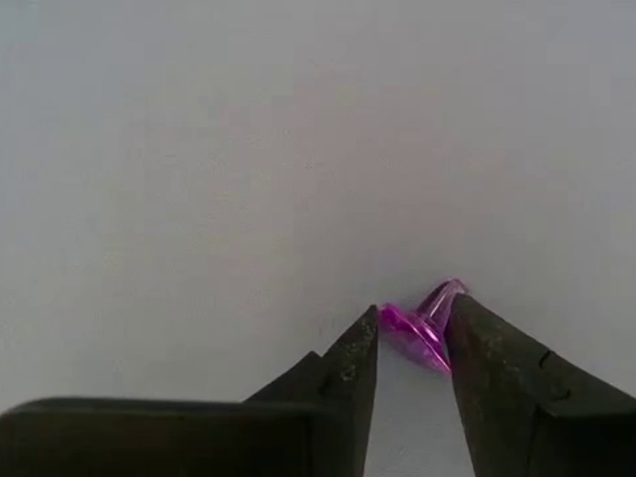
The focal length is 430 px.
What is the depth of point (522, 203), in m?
0.101
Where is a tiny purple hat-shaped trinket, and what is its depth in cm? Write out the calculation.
Pixel: (414, 329)
Edge pixels: (380, 310), (446, 325)
Size in pixels = √((446 - 380)² + (325 - 310)²) = 68 px
Real size ≈ 1.5 cm
Distance = focal length × real size / size in pixels = 430 × 1.5 / 68 = 9.5 cm
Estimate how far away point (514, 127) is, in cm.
10.3
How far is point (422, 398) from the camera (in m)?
0.096
